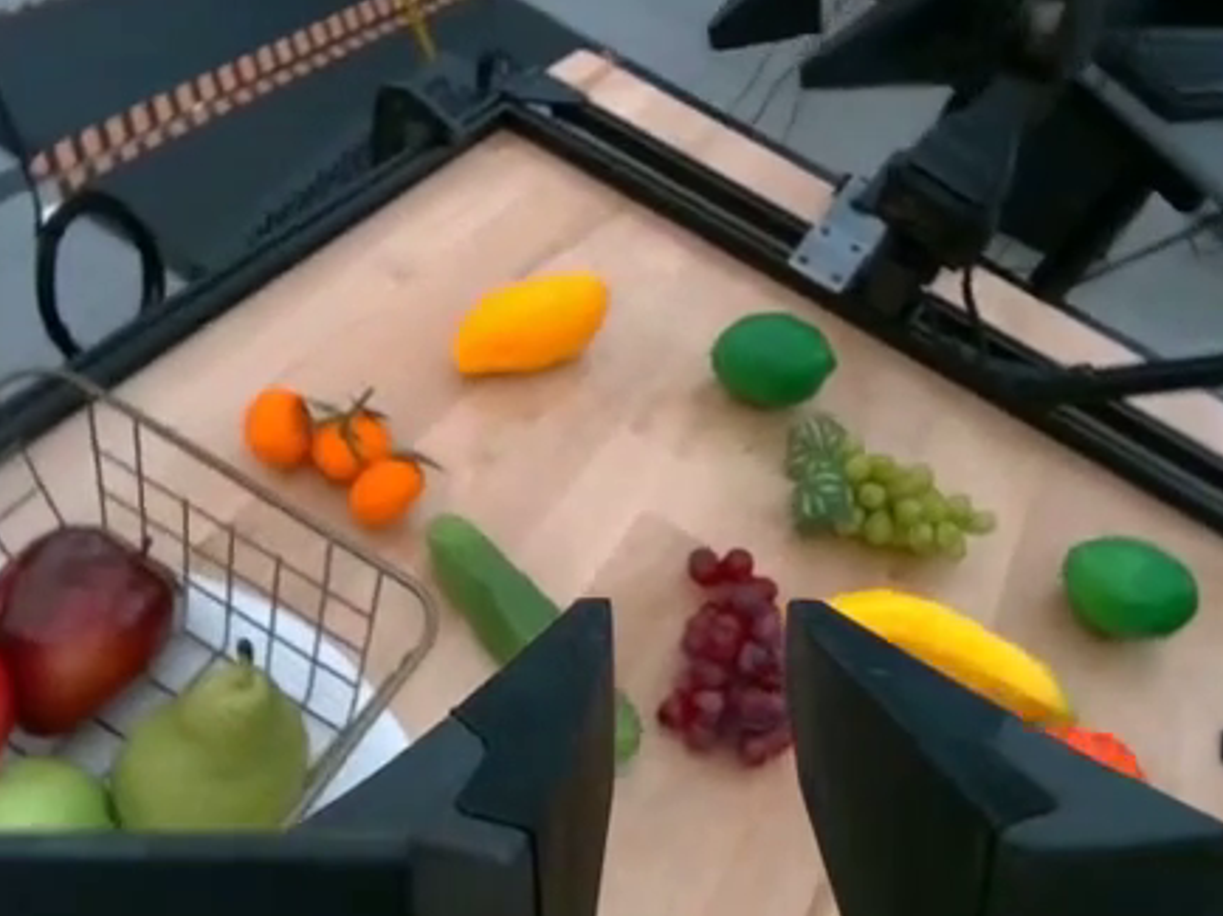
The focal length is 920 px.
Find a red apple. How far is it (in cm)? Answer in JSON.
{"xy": [83, 598], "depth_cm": 38.7}
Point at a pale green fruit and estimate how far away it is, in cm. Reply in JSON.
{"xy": [38, 796], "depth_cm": 34.0}
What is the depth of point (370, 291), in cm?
64.3
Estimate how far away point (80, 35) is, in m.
2.072
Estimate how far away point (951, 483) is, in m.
0.678
